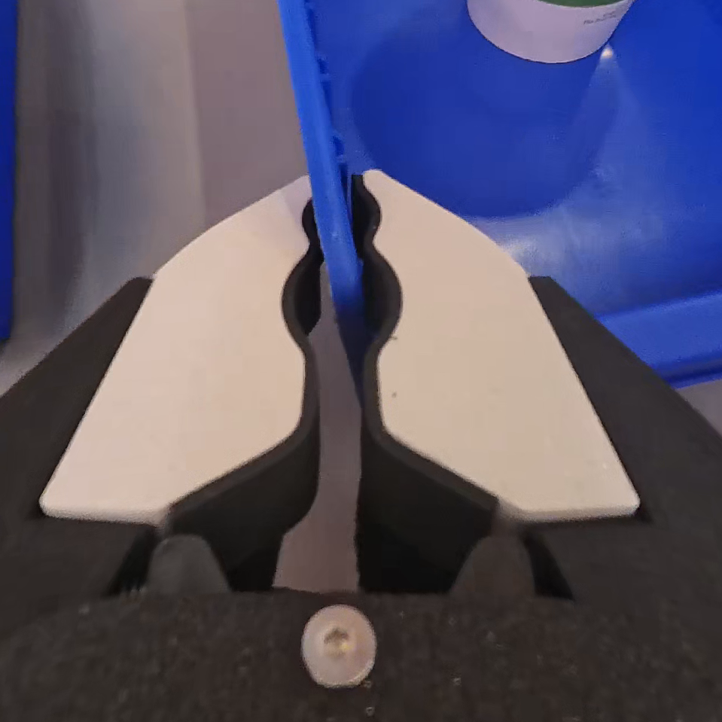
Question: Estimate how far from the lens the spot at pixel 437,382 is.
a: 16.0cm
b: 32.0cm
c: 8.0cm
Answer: c

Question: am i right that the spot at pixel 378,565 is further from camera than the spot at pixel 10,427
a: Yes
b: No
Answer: a

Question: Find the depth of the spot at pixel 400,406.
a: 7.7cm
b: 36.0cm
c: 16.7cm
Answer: a

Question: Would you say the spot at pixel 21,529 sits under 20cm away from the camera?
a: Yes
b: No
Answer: a

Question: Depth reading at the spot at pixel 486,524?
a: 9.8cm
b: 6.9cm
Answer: b

